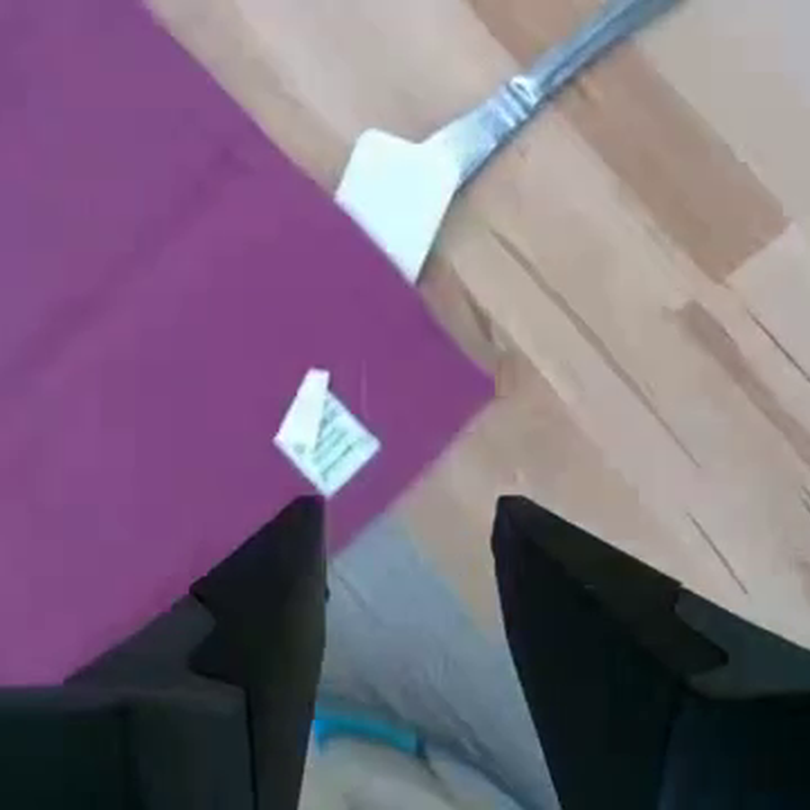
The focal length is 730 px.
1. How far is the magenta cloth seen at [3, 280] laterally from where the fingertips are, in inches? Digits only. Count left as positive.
5.3
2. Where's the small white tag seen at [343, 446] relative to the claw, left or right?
left
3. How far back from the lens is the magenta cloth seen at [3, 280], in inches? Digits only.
10.2
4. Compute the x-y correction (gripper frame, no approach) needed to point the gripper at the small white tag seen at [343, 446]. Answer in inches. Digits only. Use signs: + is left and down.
[0.5, 1.6]
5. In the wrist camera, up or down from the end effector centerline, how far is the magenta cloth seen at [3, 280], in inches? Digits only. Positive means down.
-0.3
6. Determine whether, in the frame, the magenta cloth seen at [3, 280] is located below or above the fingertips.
above
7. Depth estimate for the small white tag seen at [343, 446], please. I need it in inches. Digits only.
9.5
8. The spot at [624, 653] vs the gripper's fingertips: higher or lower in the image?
lower
